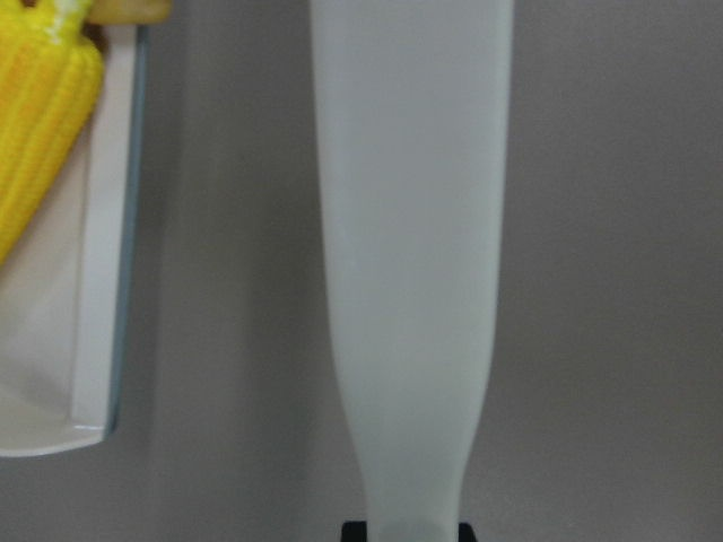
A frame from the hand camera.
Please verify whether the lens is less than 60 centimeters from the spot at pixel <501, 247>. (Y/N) Y
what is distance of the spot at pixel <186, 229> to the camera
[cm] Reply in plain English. About 38.6 centimeters.
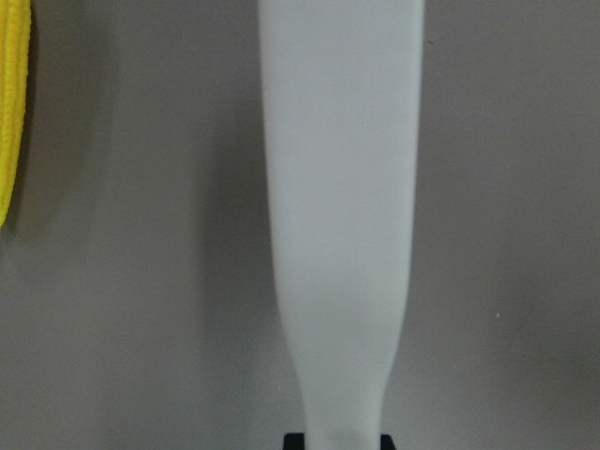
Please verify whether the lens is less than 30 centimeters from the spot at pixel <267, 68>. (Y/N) Y
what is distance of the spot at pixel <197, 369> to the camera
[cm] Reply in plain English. About 32.9 centimeters.
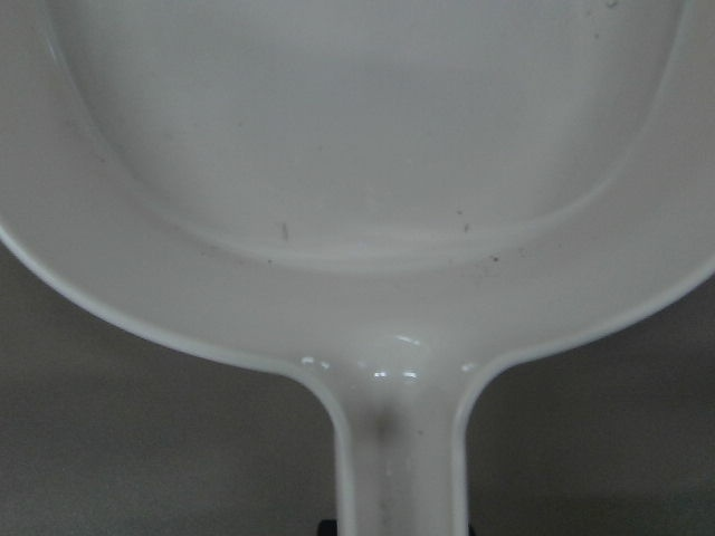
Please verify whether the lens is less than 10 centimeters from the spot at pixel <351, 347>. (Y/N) N
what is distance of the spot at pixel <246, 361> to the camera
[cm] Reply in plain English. About 12.9 centimeters.
